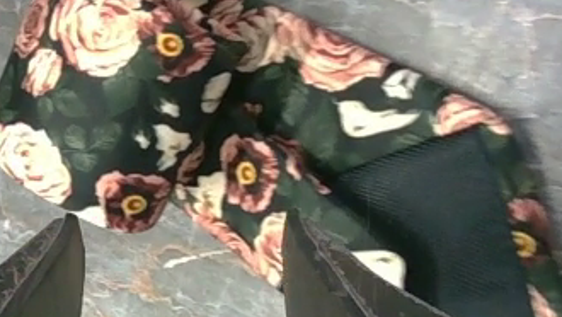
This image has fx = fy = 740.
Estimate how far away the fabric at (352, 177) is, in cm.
19.9
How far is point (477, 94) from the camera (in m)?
0.190
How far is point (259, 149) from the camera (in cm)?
21.8
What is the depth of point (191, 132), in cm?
20.5
